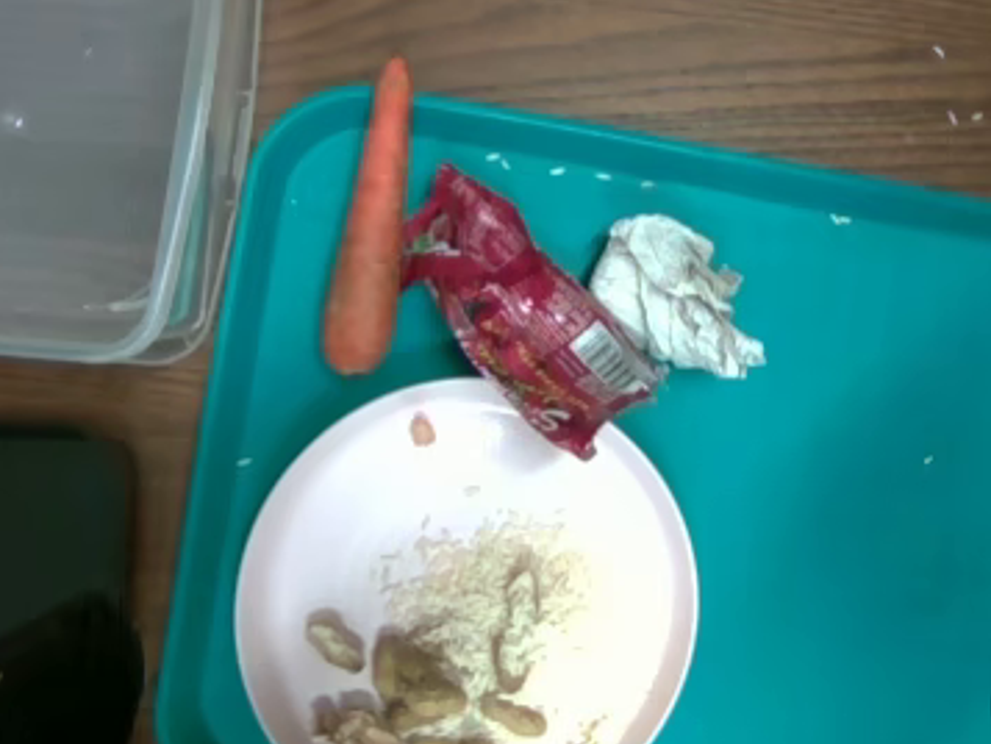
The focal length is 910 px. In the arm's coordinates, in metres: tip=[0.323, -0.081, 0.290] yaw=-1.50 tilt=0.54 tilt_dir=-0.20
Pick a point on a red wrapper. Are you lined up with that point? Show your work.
Red wrapper: at (542, 337)
Going straight down, the gripper lands at: (457, 444)
Error right in the picture ≈ 0.033 m
Error up in the picture ≈ 0.045 m
Picture right, in the arm's axes = (cos(yaw), sin(yaw)) = (cos(-1.50), sin(-1.50)) = (0.071, -0.997)
Picture up, in the arm's axes = (-sin(yaw), cos(yaw)) = (0.997, 0.071)
Move = error right × picture right + error up × picture up = 0.033 × (0.071, -0.997) + 0.045 × (0.997, 0.071) = (0.047, -0.030) m
New position = tip + move = (0.323, -0.081) + (0.047, -0.030) = (0.370, -0.111) m
Distance to move = √(0.047² + (-0.030)²) = 0.056 m
Lined up (within 0.02 m)? 0.056 ≥ 0.02, so no
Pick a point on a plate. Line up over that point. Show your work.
Plate: at (376, 489)
Going straight down, the gripper lands at: (457, 444)
Error right in the picture ≈ -0.033 m
Error up in the picture ≈ -0.020 m
Picture right, in the arm's axes = (cos(yaw), sin(yaw)) = (cos(-1.50), sin(-1.50)) = (0.071, -0.997)
Picture up, in the arm's axes = (-sin(yaw), cos(yaw)) = (0.997, 0.071)
Move = error right × picture right + error up × picture up = -0.033 × (0.071, -0.997) + (-0.020) × (0.997, 0.071) = (-0.022, 0.031) m
New position = tip + move = (0.323, -0.081) + (-0.022, 0.031) = (0.301, -0.050) m
Distance to move = √((-0.022)² + 0.031²) = 0.038 m
Lined up before the move (within 0.02 m)? 0.038 ≥ 0.02, so no
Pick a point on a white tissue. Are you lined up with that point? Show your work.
White tissue: at (659, 287)
Going straight down, the gripper lands at: (457, 444)
Error right in the picture ≈ 0.078 m
Error up in the picture ≈ 0.065 m
Picture right, in the arm's axes = (cos(yaw), sin(yaw)) = (cos(-1.50), sin(-1.50)) = (0.071, -0.997)
Picture up, in the arm's axes = (-sin(yaw), cos(yaw)) = (0.997, 0.071)
Move = error right × picture right + error up × picture up = 0.078 × (0.071, -0.997) + 0.065 × (0.997, 0.071) = (0.070, -0.073) m
New position = tip + move = (0.323, -0.081) + (0.070, -0.073) = (0.393, -0.154) m
Distance to move = √(0.070² + (-0.073)²) = 0.101 m
Lined up (within 0.02 m)? 0.101 ≥ 0.02, so no
